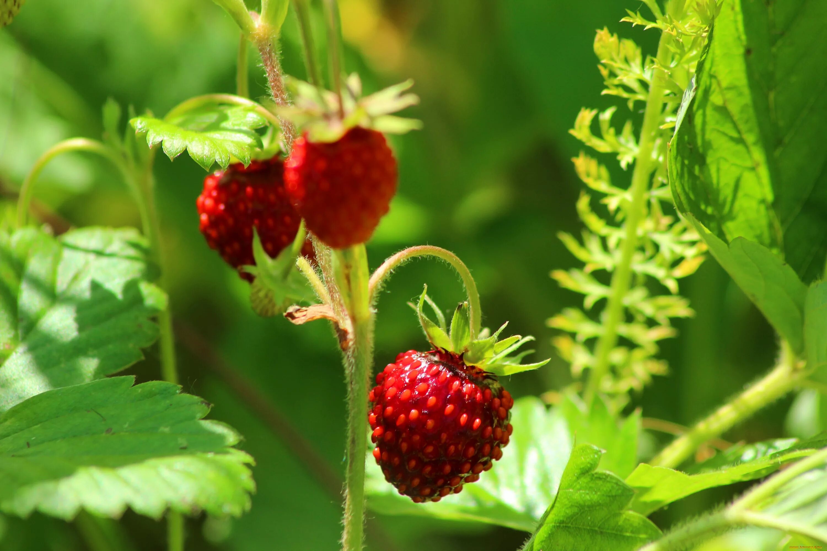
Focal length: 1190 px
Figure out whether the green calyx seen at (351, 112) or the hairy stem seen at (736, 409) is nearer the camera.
The green calyx is closer.

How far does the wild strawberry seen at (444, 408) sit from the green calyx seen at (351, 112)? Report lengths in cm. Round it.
roughly 3 cm

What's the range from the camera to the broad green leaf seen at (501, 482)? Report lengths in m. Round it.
0.14 m or so.

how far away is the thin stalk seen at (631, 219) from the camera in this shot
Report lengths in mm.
136 mm, roughly.

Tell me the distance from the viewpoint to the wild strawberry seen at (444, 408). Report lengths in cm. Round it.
Roughly 11 cm.

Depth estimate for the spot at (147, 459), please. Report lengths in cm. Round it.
11 cm, roughly.

